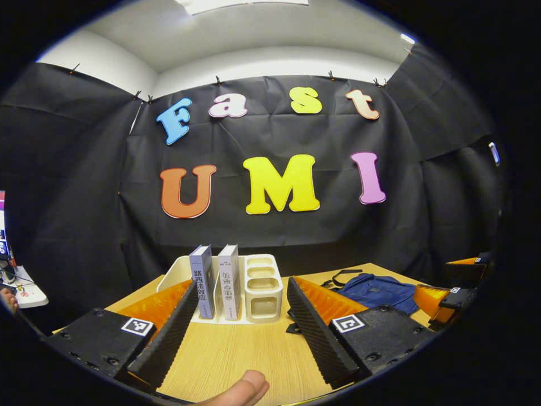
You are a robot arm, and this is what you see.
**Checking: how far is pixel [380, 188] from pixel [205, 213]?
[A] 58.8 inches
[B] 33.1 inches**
B

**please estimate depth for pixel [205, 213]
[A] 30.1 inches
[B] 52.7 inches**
A

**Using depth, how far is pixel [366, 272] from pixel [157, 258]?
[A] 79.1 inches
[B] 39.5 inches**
B

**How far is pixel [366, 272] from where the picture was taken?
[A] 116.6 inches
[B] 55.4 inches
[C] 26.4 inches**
C

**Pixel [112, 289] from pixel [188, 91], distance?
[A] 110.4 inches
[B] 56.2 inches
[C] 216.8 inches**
B

